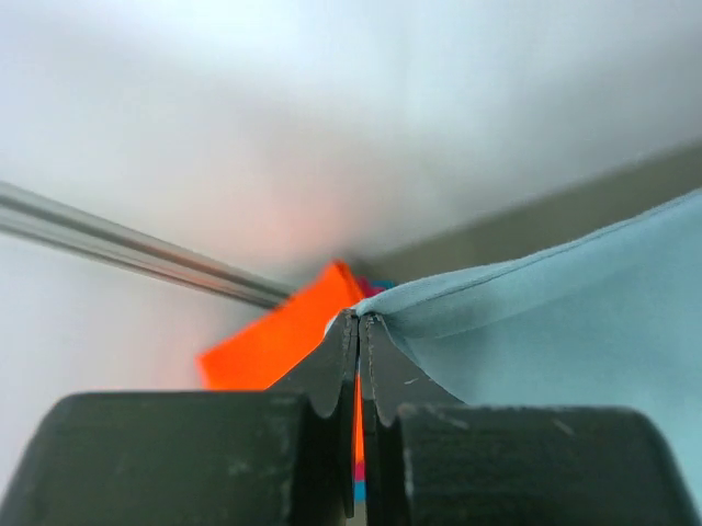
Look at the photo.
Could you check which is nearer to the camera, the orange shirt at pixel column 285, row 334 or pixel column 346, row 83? pixel column 346, row 83
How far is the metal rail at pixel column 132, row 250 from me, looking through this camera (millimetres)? 416 mm
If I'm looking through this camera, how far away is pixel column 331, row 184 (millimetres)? 377 mm
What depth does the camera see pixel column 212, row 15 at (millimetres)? 226 mm
